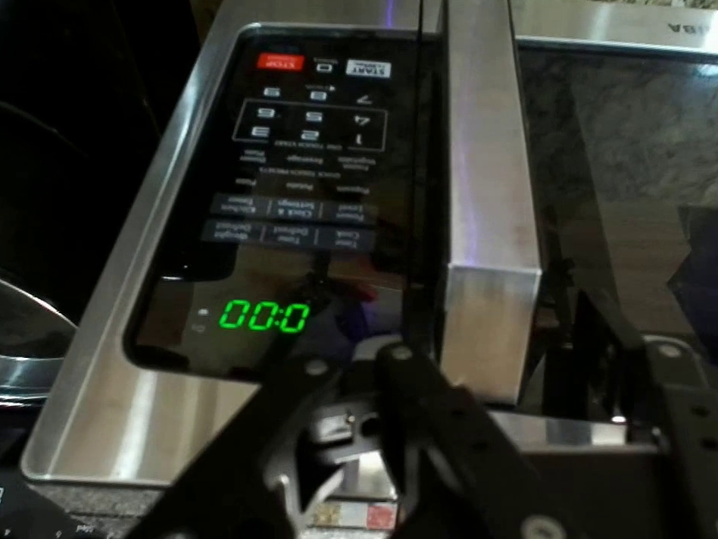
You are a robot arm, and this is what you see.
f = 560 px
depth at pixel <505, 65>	7.4 inches
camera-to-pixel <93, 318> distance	6.8 inches
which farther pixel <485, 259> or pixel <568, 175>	Pixel <568, 175>
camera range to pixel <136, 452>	5.9 inches
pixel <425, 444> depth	3.7 inches
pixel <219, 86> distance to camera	9.4 inches
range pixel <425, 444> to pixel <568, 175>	6.4 inches
